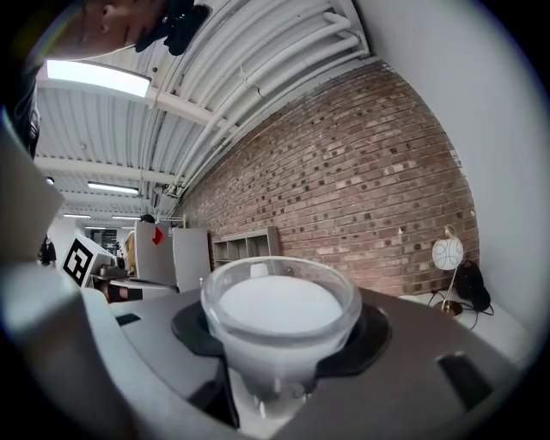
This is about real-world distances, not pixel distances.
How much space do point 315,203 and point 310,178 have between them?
0.647 ft

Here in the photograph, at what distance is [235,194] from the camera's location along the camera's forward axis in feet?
4.941

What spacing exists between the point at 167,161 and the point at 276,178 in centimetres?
249.5

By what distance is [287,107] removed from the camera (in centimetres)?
110.8

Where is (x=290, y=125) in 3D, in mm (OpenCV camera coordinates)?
(127, -883, 1069)

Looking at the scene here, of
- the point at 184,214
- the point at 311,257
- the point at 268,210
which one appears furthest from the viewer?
the point at 184,214

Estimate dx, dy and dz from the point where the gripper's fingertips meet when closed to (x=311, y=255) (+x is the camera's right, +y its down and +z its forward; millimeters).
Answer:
(253, 213, 794)

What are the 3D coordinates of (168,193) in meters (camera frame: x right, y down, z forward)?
(-2.616, -0.601, 2.580)

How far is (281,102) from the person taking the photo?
1.131m

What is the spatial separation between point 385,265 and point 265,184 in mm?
1128

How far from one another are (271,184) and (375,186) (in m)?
0.835

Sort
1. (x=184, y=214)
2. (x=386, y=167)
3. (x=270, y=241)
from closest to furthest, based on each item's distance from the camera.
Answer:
(x=386, y=167)
(x=270, y=241)
(x=184, y=214)

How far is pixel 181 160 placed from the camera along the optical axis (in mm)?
2133

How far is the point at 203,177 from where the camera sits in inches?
89.02

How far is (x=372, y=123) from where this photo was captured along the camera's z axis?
0.653m

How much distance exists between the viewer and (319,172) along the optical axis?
0.895 m

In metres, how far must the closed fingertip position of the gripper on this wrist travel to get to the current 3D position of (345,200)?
0.824

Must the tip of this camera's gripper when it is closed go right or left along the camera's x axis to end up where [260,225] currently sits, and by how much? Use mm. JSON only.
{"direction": "left", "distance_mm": 150}

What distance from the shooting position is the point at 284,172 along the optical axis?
1089 mm

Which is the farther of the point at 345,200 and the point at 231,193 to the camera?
the point at 231,193

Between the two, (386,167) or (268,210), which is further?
(268,210)

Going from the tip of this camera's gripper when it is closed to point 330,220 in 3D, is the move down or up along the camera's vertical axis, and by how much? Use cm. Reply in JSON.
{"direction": "up", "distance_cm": 4.1}

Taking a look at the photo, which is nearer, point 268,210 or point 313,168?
point 313,168

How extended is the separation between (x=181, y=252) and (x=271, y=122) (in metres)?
1.911

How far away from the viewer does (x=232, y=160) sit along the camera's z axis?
5.331ft

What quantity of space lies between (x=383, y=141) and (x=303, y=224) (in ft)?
2.615

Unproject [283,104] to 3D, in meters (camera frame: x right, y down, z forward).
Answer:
(0.063, -1.243, 1.146)
